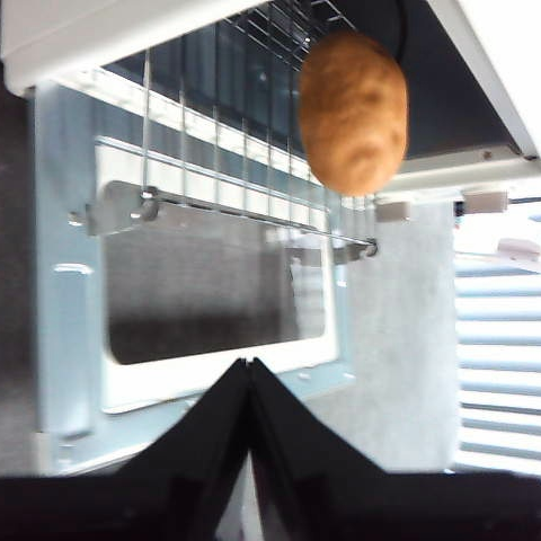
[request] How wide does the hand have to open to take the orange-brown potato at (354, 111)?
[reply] Around 6.0 centimetres.
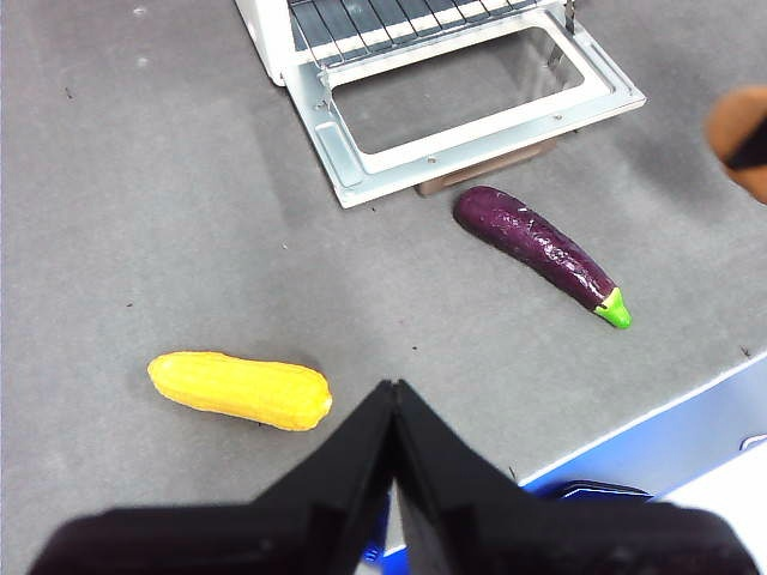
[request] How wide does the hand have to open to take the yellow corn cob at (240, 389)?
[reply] Around 4.1 centimetres.
